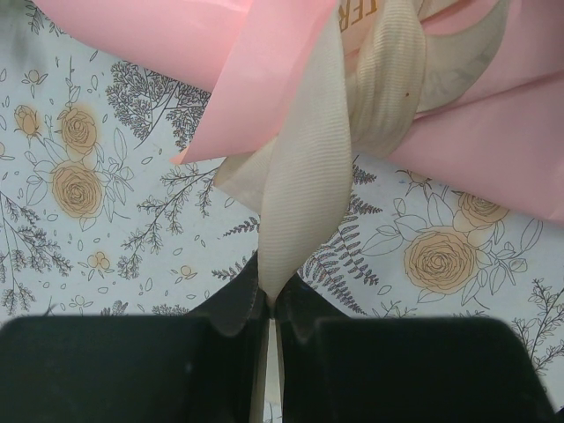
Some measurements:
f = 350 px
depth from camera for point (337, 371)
0.038 metres
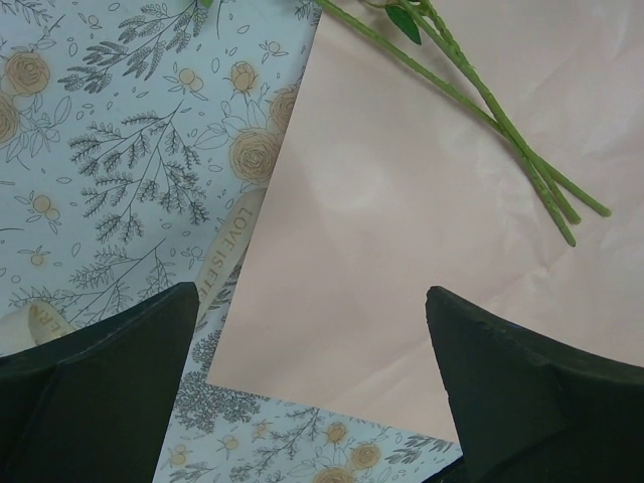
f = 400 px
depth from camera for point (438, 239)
0.318 metres
